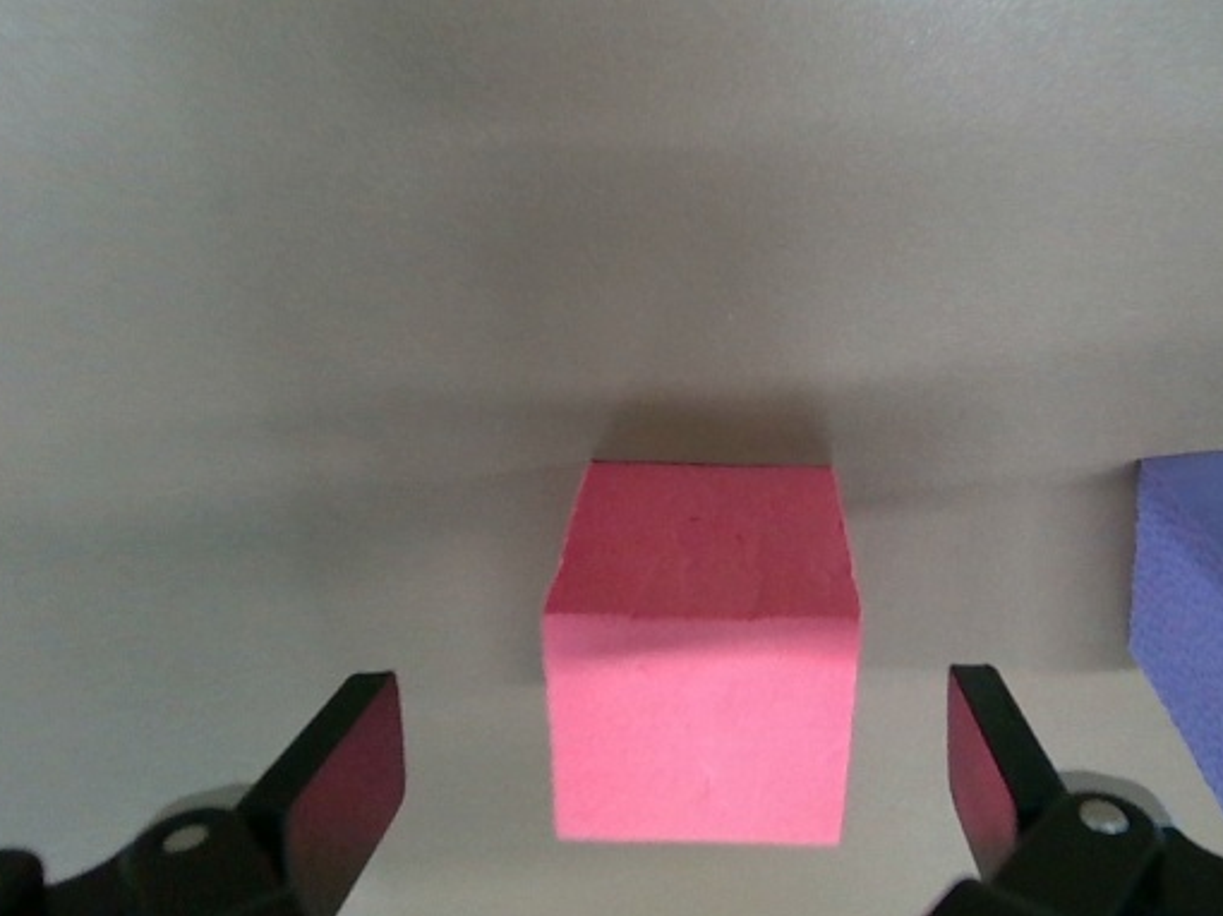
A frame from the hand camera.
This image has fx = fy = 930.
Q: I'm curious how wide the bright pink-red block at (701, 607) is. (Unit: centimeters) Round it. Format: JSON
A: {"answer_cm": 6}
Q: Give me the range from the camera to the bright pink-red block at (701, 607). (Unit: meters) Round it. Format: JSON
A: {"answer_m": 0.18}
